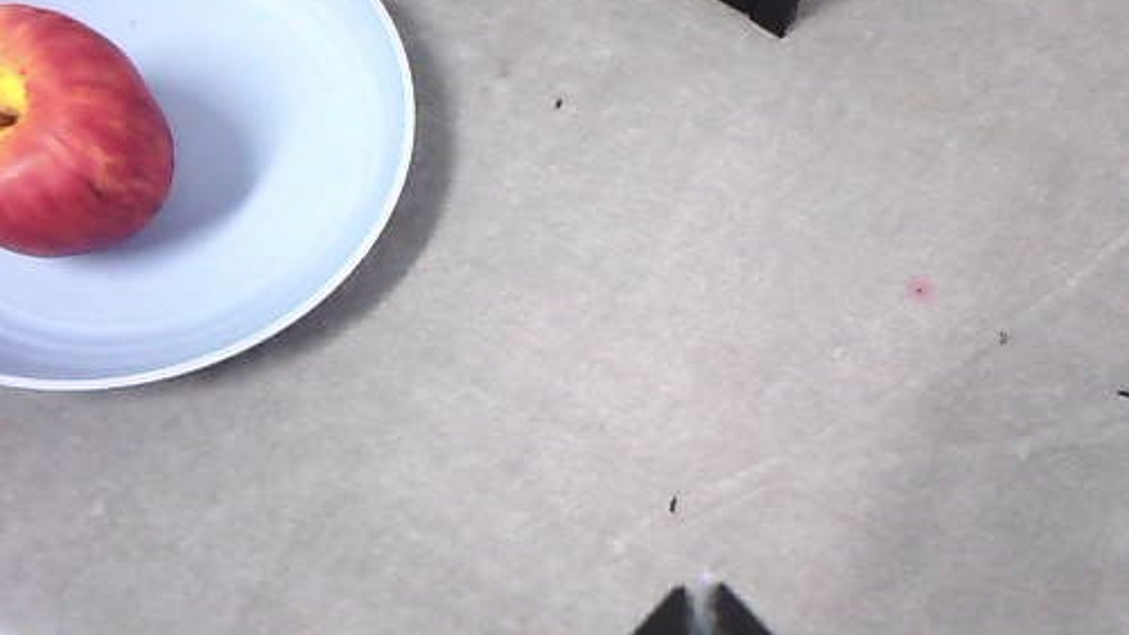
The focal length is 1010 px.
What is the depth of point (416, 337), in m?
0.365
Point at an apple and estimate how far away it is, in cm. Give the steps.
Pixel: (57, 125)
Opposite edges: (69, 16), (69, 254)
Span in the image = 254 - 16 = 238 px
True span ≈ 6.9 cm
Depth = focal length * true span / span in the image = 1010 * 6.9 / 238 = 29.3 cm
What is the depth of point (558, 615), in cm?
34.4
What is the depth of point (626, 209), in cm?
39.4
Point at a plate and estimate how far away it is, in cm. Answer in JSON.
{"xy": [283, 150], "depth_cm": 37.2}
